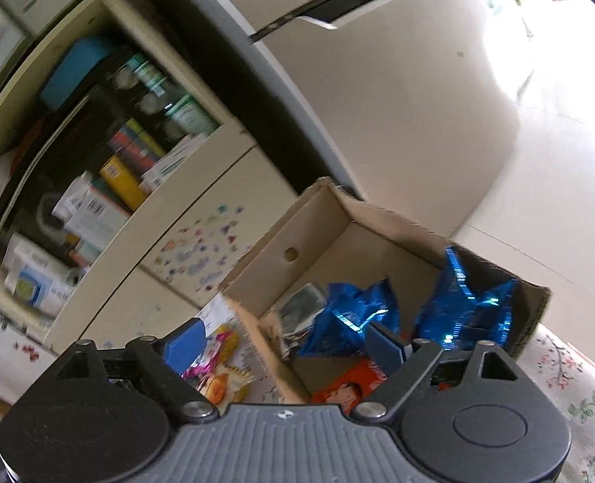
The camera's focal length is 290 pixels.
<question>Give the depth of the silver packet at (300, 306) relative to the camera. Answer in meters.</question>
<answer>0.316</answer>
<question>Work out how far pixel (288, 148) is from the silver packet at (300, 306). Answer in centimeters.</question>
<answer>34.1</answer>
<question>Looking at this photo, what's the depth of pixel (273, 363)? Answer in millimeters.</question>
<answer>276</answer>
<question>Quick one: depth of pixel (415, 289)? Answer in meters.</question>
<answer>0.283</answer>
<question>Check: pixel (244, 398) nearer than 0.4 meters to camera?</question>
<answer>yes</answer>
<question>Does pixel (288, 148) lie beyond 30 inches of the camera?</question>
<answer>no</answer>
